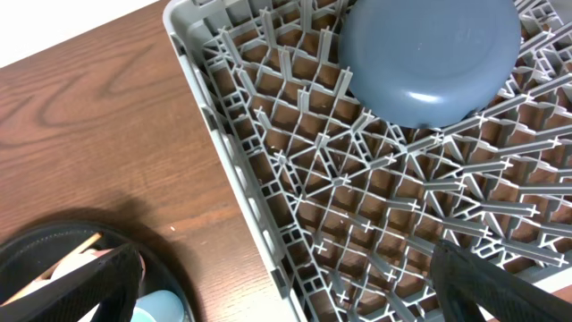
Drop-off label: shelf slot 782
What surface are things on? They are on a brown wood-grain surface.
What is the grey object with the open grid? It is a rack that looks like a dish rack.
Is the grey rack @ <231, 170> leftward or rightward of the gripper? Pretty sure it's left.
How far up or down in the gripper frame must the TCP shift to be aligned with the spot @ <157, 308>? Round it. Go 9 inches down.
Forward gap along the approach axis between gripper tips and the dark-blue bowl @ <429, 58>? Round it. The dark-blue bowl @ <429, 58> is 10 inches ahead.
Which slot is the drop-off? The drop-off is shelf slot 782.
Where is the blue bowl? On the grey rack
